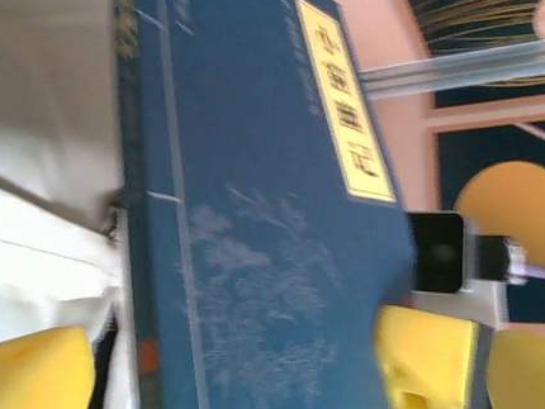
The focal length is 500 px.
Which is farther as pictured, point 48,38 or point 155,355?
point 48,38

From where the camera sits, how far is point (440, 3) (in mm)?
674

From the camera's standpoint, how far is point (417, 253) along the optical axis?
0.26 meters

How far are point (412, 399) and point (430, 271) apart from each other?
3.59 inches

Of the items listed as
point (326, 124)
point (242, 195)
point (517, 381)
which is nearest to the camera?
point (517, 381)

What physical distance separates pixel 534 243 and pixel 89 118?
69.5 centimetres

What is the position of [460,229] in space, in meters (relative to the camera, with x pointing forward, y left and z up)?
(0.251, -0.095, -0.013)

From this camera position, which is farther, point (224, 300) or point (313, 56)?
point (313, 56)

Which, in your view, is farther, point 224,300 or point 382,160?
point 382,160

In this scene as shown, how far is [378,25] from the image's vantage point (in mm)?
732

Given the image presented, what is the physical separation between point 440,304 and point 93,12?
0.789ft

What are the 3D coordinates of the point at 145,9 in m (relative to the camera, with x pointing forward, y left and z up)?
(0.123, 0.032, 0.049)

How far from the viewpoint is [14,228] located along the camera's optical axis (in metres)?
0.23

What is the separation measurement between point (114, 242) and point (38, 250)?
4.6 cm

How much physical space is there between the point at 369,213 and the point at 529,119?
2.355 feet

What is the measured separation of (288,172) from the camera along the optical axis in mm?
153

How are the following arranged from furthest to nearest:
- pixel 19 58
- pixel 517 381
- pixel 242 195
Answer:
pixel 19 58
pixel 242 195
pixel 517 381

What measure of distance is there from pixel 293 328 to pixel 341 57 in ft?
0.41

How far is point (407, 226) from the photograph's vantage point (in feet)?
0.69

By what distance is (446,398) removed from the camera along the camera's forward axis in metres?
0.17

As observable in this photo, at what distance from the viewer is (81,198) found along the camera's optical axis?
261 mm

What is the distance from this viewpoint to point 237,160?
13.6 centimetres

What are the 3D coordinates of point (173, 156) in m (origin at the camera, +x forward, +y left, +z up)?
(0.117, 0.023, 0.011)
